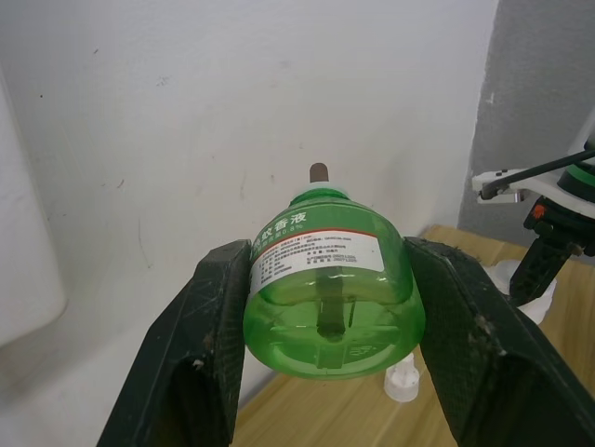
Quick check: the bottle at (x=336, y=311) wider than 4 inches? No
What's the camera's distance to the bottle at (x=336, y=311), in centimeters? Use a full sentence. In camera coordinates, the bottle at (x=336, y=311) has a depth of 7.8 centimeters.
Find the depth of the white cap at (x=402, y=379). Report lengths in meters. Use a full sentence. Seen from the camera, the white cap at (x=402, y=379) lies at a depth of 0.327 meters.
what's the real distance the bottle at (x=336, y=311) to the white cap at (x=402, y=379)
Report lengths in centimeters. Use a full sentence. The estimated distance from the white cap at (x=402, y=379) to the bottle at (x=336, y=311) is 29.1 centimeters.
